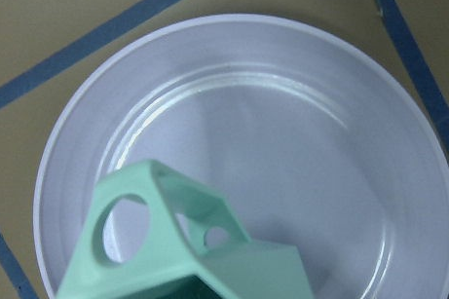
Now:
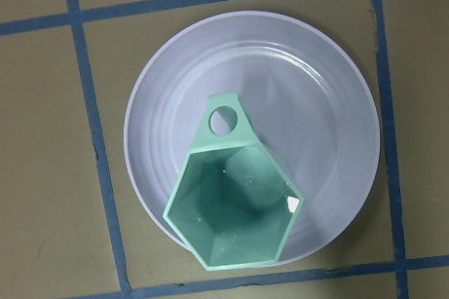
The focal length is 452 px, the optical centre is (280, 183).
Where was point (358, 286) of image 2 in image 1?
out of view
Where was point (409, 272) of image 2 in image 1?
out of view
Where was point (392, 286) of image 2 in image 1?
out of view
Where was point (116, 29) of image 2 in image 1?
out of view
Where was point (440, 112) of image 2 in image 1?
out of view
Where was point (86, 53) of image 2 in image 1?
out of view
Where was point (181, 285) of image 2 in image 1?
out of view
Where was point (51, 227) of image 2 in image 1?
out of view
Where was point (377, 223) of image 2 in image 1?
out of view
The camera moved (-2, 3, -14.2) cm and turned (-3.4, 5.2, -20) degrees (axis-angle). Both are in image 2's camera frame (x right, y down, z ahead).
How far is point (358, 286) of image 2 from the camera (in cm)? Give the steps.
Same point in image 1: out of view, so can't triangulate
Depth ≈ 39.3 cm
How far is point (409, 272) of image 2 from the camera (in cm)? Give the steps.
Same point in image 1: out of view, so can't triangulate
Depth ≈ 38.8 cm
